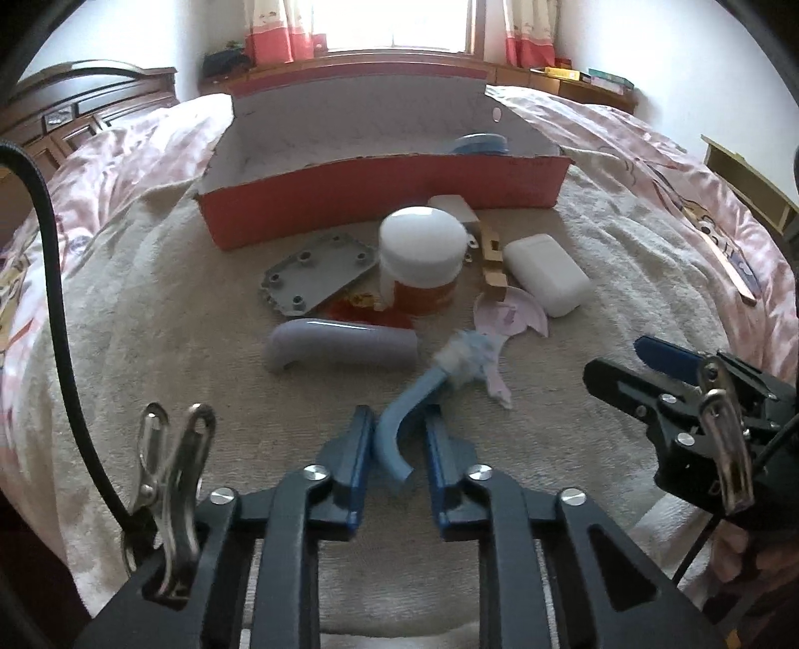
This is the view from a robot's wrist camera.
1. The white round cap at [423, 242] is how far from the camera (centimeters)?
About 13.0 cm.
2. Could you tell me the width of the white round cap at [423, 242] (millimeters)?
About 39 mm.
